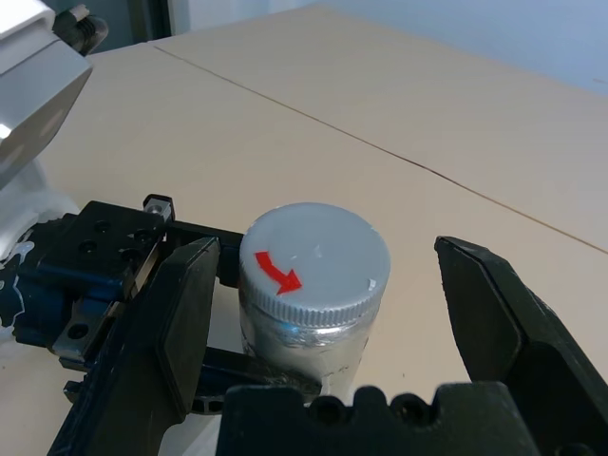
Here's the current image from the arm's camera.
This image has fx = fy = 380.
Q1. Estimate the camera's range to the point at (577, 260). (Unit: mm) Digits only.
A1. 412

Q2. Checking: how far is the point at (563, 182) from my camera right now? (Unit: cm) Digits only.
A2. 52.5

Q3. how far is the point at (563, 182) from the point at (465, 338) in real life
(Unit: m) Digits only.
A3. 0.539

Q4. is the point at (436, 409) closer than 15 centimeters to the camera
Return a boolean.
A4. True

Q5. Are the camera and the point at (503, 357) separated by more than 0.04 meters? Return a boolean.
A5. True

